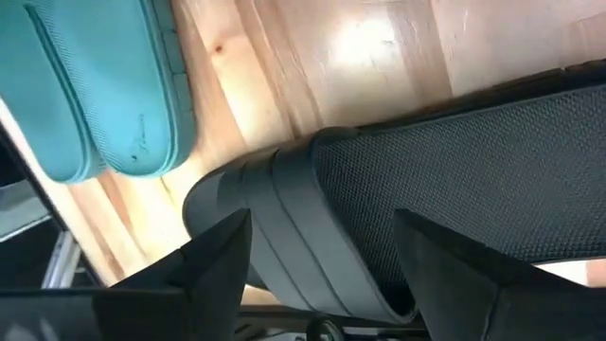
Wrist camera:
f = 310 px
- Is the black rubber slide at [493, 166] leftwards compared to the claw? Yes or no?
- No.
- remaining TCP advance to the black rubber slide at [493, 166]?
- 3.2 cm.
